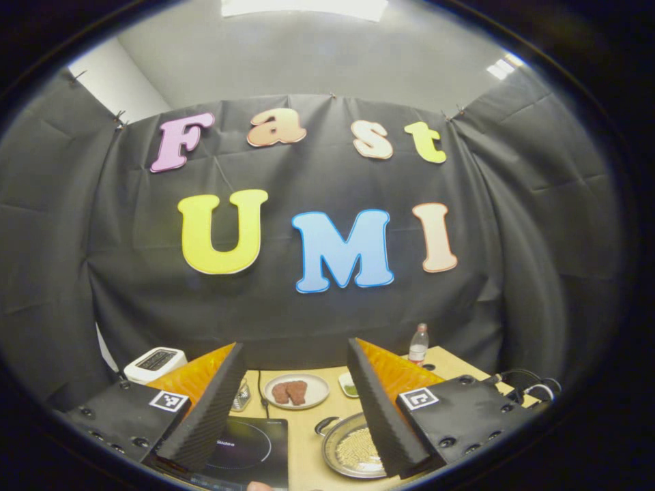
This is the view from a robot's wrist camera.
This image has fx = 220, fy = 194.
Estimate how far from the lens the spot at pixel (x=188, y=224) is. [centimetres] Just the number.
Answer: 69.0
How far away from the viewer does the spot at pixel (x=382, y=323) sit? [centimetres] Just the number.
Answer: 80.2
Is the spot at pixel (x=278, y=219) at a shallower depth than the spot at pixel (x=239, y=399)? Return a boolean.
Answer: False
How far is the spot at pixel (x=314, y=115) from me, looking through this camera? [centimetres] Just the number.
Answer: 84.9
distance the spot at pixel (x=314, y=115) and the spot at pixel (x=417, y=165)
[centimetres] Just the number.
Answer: 54.2
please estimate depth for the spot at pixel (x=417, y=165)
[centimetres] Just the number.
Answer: 91.6
